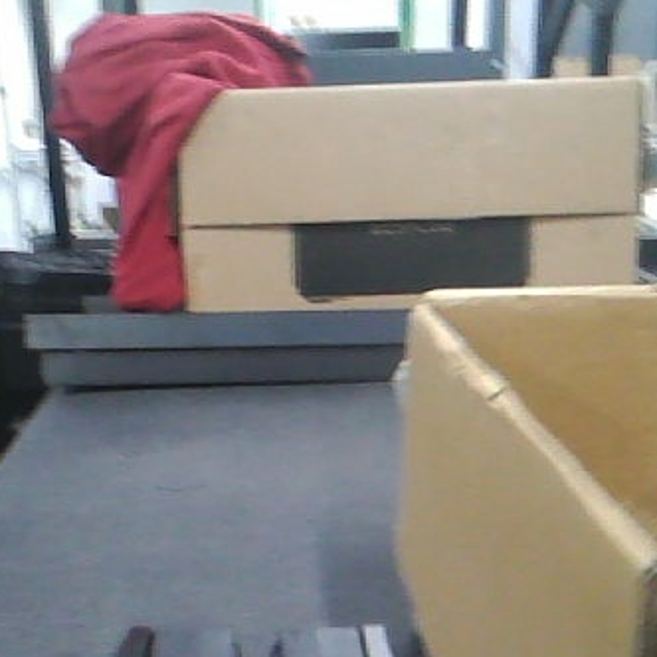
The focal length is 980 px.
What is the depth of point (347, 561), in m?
0.645
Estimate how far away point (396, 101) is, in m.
0.939
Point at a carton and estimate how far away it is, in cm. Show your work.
Position in the image: (327, 196)
Edges: (178, 204), (637, 186)
Span in the image = √((637 − 178)² + (204 − 186)²) = 459 px
Actual span ≈ 44.6 cm
Distance = focal length × actual span ÷ span in the image = 980 × 44.6 ÷ 459 = 95.2 cm
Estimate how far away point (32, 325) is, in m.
0.960
